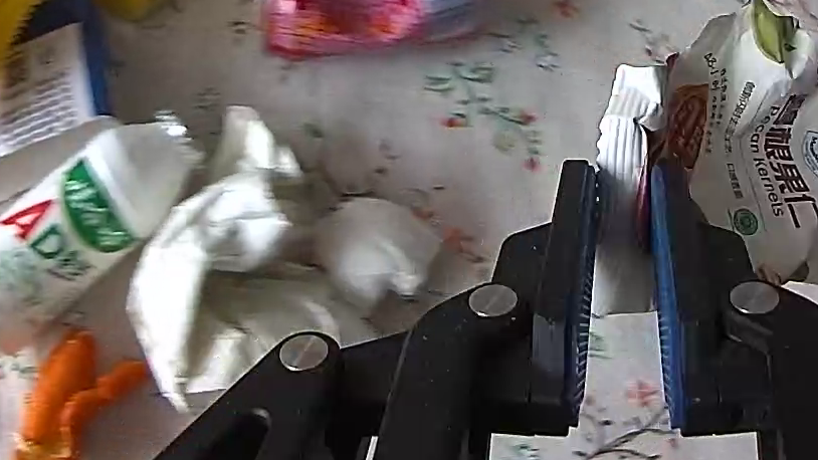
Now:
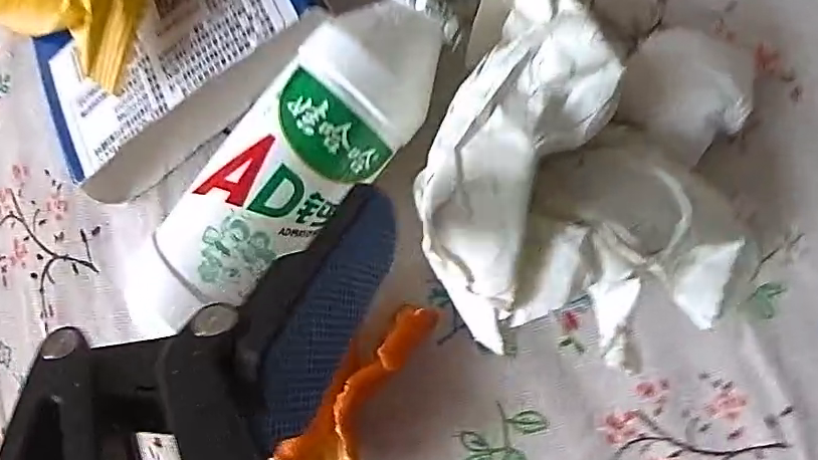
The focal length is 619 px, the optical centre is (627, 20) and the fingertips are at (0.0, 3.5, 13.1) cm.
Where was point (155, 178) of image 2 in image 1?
out of view
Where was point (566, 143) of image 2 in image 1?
[231, 265]
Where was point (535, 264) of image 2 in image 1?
[204, 349]
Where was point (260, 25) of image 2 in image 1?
[67, 117]
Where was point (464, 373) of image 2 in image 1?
[166, 423]
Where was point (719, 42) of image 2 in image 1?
[413, 218]
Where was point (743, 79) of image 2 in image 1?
[420, 253]
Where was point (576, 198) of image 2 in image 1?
[250, 311]
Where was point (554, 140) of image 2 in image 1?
[223, 260]
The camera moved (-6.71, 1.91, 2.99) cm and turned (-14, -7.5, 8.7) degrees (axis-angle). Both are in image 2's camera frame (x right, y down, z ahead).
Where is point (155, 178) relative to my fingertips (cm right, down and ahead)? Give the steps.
Match in image 1: out of view, so can't triangulate
Depth ≈ 13.8 cm
Right of the camera ≈ -13.8 cm
Down from the camera ≈ 4.6 cm
Offset = (right, down, depth) - fingertips = (-13.8, 4.6, 13.8) - (0.0, 3.5, 13.1) = (-13.8, 1.1, 0.7) cm
Would the fingertips close on that exact spot? no
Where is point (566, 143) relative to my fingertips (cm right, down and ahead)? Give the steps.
Match in image 1: (231, 265)
Lens distortion: too large to triangulate
Depth ≈ 14.2 cm
Right of the camera = (x - centre x) · depth / focal length = (566 - 627) · 14.2 / 619 = -1.4 cm
Down from the camera = (y - centre y) · depth / focal length = (143 - 20) · 14.2 / 619 = 2.8 cm
Offset = (right, down, depth) - fingertips = (-1.4, 2.8, 14.2) - (0.0, 3.5, 13.1) = (-1.4, -0.7, 1.1) cm
Would the fingertips close on that exact spot? maybe
